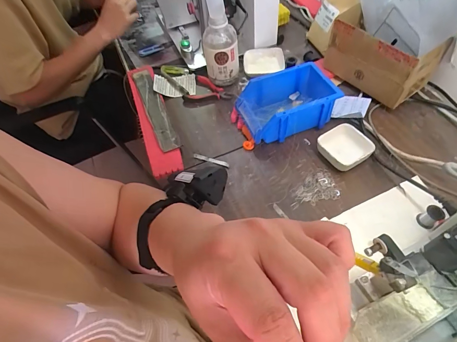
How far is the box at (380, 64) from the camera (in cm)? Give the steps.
Edge pixels: (325, 53), (431, 75)
True size parallel to the image plane ~ 23.8 cm
Size in the image = sqrt((431 - 325)**2 + (75 - 53)**2) = 108 px
Focal length ~ 290 px
Depth = focal length * true size / size in the image = 290 * 23.8 / 108 = 63.9 cm
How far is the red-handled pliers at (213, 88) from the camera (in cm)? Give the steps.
Edge pixels: (183, 96), (233, 95)
True size parallel to the image plane ~ 12.3 cm
Size in the image = sqrt((233 - 183)**2 + (96 - 95)**2) = 50 px
Depth = focal length * true size / size in the image = 290 * 12.3 / 50 = 71.3 cm
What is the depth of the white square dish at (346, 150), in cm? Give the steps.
Edge pixels: (329, 130), (361, 162)
True size parallel to the image plane ~ 8.7 cm
Size in the image = sqrt((361 - 329)**2 + (162 - 130)**2) = 45 px
Depth = focal length * true size / size in the image = 290 * 8.7 / 45 = 56.1 cm
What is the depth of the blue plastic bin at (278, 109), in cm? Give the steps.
Edge pixels: (244, 121), (338, 87)
True size parallel to the image plane ~ 20.9 cm
Size in the image = sqrt((338 - 244)**2 + (121 - 87)**2) = 100 px
Depth = focal length * true size / size in the image = 290 * 20.9 / 100 = 60.6 cm
